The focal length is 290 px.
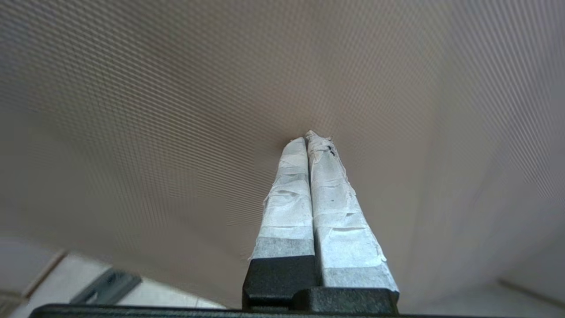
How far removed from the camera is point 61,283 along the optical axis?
3.432ft

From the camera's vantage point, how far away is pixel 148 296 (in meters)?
0.91

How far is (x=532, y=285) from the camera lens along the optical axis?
59.9cm
